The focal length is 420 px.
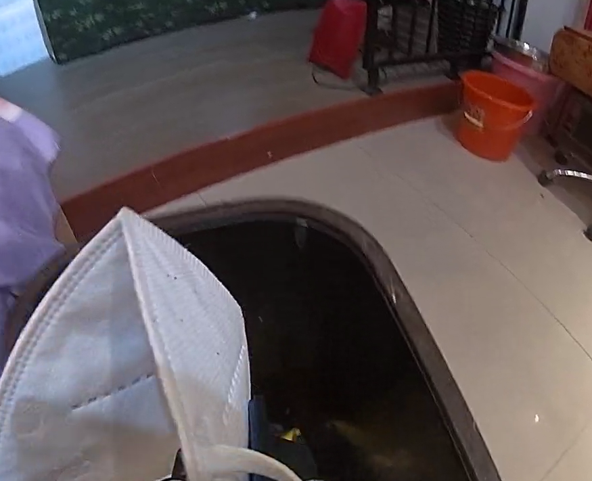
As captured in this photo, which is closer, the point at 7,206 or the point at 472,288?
the point at 7,206

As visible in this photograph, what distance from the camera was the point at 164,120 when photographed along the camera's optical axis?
50.42 inches

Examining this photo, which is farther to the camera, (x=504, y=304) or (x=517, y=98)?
(x=517, y=98)

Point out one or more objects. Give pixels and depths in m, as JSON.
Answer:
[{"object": "white mask", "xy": [114, 371], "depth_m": 0.098}]

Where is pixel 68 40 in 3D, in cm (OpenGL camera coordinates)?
(-113.7, 111.6, -179.2)

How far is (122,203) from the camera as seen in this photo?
1.091m

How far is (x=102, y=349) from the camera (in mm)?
96

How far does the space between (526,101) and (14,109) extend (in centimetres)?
157.0

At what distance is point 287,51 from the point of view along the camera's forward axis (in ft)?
5.732

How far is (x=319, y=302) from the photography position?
263 millimetres

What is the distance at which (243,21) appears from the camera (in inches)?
84.61

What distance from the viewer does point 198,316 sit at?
0.098 m

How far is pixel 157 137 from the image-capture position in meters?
1.201

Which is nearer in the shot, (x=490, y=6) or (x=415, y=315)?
(x=415, y=315)

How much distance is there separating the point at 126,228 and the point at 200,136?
46.22 inches

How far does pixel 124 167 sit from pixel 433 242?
2.856 feet

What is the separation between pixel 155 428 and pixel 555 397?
0.956 meters

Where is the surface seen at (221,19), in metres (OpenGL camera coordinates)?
(-0.387, 1.312, -2.181)
